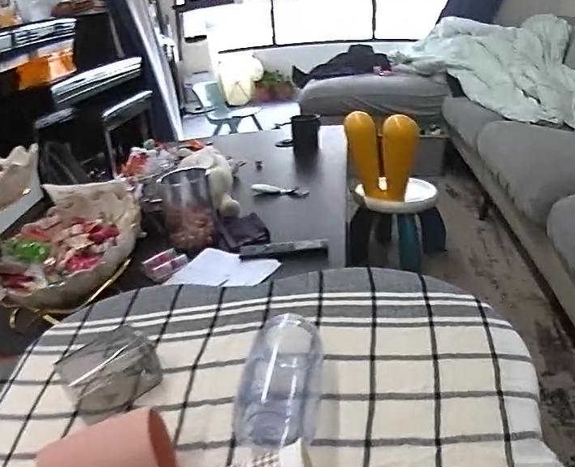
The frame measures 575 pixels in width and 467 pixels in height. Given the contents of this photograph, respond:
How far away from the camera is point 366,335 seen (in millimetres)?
499

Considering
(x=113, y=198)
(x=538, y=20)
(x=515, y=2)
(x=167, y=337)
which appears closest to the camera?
(x=167, y=337)

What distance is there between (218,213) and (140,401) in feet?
2.011

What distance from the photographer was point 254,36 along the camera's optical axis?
4.565 metres

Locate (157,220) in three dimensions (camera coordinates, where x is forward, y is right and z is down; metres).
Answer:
(1.007, -0.266, -0.035)

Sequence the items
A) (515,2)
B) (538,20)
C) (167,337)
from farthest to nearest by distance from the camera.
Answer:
(515,2), (538,20), (167,337)

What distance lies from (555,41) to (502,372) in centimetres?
241.0

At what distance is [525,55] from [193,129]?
219.8 cm

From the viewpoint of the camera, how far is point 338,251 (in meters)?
0.860

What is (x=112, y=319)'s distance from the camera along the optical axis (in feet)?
1.933

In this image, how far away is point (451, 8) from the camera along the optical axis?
296.2cm

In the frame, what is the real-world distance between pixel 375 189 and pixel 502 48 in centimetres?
139.4

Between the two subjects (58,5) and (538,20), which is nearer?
(538,20)

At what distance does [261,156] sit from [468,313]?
3.427 feet

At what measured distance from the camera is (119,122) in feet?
9.161

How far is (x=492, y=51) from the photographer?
2.277 m

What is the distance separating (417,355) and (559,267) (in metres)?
0.804

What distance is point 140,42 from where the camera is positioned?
10.462 ft

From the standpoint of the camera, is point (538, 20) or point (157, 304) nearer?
point (157, 304)

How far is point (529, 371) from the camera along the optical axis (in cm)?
42.1

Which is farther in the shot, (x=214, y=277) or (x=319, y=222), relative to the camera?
(x=319, y=222)

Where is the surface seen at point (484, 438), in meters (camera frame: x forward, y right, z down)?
(0.358, 0.159, 0.163)

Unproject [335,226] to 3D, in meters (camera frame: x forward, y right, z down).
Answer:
(0.961, 0.092, -0.014)
